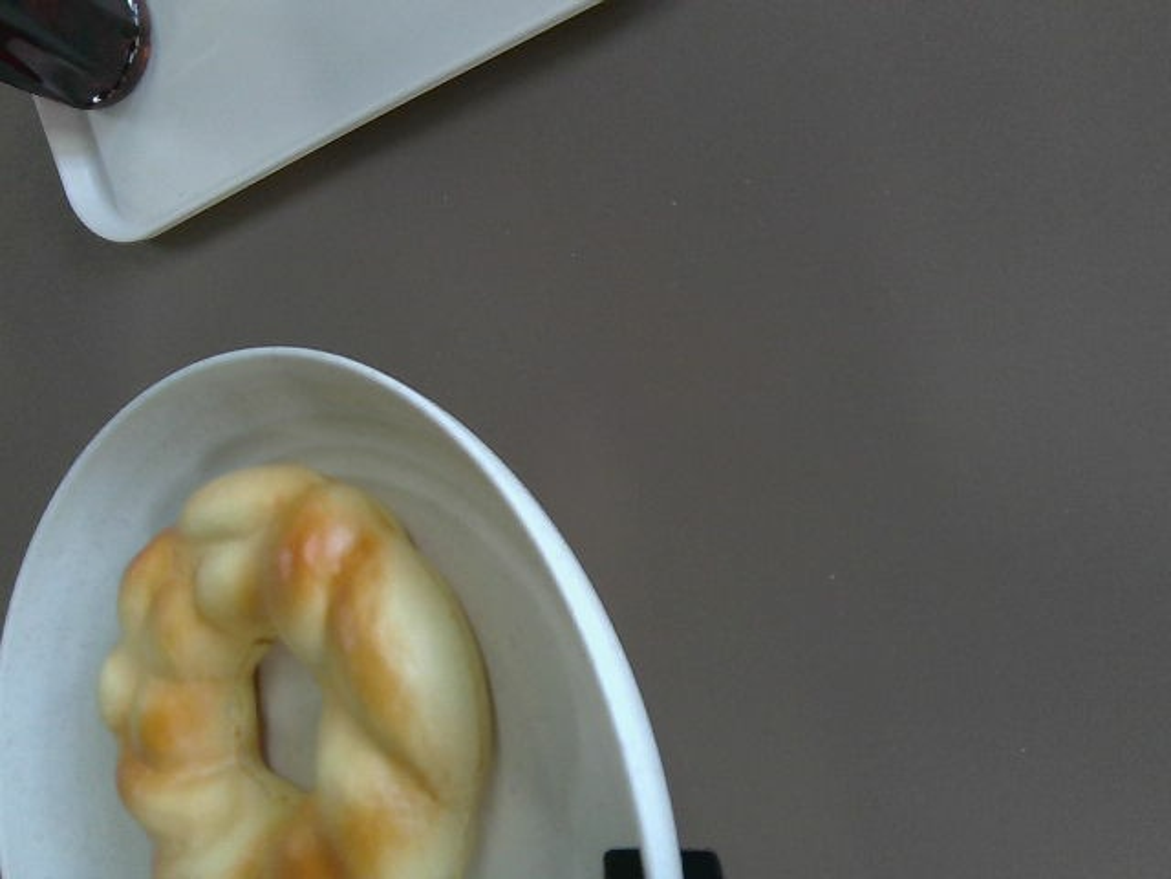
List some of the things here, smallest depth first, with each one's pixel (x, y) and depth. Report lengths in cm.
- braided bread ring: [300, 557]; 17.8 cm
- white tray: [229, 94]; 36.1 cm

